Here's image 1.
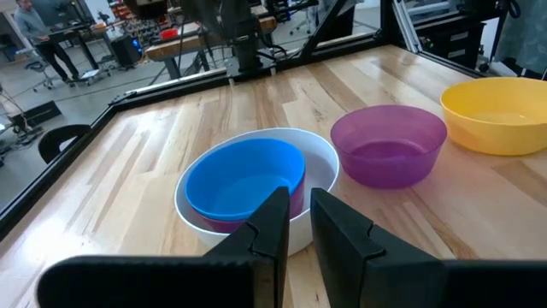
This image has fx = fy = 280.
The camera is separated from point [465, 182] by 30 cm.
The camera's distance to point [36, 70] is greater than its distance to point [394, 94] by 310 cm.
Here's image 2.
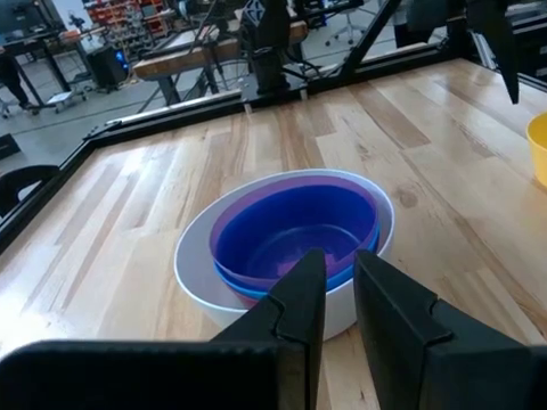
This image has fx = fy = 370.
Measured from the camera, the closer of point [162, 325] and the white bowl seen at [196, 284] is the white bowl seen at [196, 284].
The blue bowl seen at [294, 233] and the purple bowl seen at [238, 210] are 5 cm apart.
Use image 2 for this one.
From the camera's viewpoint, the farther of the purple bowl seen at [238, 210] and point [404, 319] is the purple bowl seen at [238, 210].
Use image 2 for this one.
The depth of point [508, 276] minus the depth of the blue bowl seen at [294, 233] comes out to -7 cm.
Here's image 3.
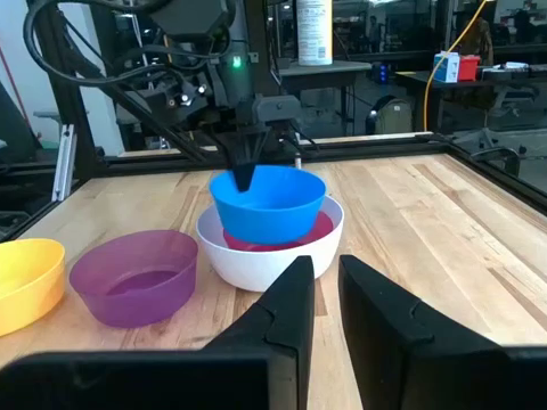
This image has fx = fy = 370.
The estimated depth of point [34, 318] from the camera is 36 cm.
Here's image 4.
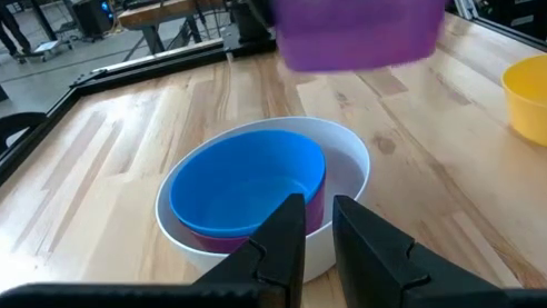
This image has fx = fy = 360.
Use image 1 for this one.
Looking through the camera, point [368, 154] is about 37 cm away.
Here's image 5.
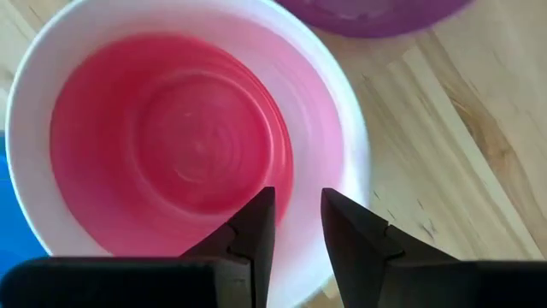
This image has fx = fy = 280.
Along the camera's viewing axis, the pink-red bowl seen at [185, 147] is 18 cm out.
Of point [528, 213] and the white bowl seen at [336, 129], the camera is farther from point [528, 213].
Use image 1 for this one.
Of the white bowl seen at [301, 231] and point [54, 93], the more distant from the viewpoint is point [54, 93].
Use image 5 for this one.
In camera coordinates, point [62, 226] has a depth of 14 cm.
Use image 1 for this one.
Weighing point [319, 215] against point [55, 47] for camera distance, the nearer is point [319, 215].
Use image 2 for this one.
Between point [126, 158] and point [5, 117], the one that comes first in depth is point [126, 158].
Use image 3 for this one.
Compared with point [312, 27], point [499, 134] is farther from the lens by 228 cm.
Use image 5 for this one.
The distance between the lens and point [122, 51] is 14 cm.
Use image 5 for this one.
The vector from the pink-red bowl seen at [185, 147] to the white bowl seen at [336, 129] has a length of 10 cm.
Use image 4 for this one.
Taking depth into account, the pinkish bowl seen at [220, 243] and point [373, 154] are 20 cm apart.
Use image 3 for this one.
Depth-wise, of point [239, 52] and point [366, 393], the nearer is point [366, 393].
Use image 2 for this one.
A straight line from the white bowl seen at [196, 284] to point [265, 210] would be 9 cm long.
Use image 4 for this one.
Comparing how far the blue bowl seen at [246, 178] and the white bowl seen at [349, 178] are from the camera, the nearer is the white bowl.
